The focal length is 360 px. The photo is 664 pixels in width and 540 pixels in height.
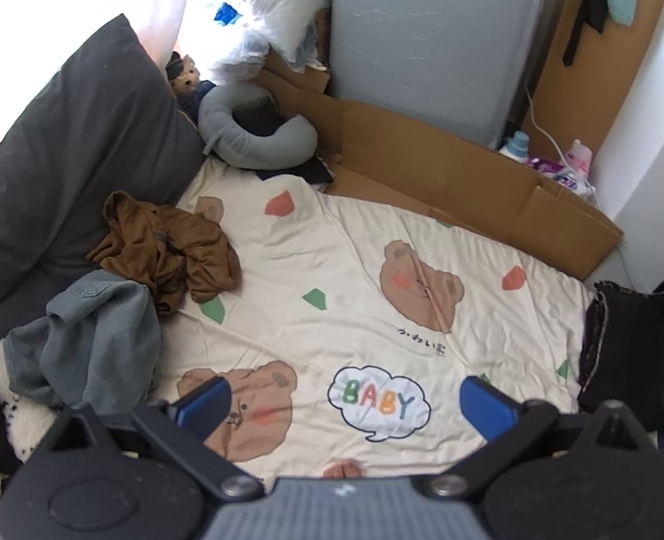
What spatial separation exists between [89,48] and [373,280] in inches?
24.79

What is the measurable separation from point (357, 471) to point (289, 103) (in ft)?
2.388

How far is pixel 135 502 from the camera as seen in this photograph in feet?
0.153

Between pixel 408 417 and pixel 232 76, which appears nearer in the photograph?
pixel 408 417

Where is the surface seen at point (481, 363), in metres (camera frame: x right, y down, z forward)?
(0.246, 0.151, 0.541)

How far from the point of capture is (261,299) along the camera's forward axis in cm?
61.6

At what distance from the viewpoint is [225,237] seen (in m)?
0.630

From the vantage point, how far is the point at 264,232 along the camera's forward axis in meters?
0.675

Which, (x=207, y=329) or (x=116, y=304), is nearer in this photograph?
(x=116, y=304)

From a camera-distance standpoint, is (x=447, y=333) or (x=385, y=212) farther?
(x=385, y=212)

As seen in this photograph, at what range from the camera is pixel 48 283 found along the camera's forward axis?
482 millimetres

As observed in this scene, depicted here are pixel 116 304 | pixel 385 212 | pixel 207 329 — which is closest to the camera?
pixel 116 304

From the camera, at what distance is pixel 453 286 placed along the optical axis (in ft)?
2.055

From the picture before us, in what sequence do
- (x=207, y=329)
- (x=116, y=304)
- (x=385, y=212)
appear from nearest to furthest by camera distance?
(x=116, y=304), (x=207, y=329), (x=385, y=212)

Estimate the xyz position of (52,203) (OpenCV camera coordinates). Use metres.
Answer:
(-0.439, -0.113, 0.432)

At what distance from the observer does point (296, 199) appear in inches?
27.48

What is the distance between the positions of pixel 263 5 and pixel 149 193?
404 millimetres

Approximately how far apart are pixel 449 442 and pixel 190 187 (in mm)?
656

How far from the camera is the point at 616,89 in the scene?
51.0 centimetres

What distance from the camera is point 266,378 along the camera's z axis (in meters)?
0.541

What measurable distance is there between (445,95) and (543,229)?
32.3cm

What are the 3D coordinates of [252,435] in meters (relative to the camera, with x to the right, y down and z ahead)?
(-0.119, 0.243, 0.484)

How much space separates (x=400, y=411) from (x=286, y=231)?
385 millimetres
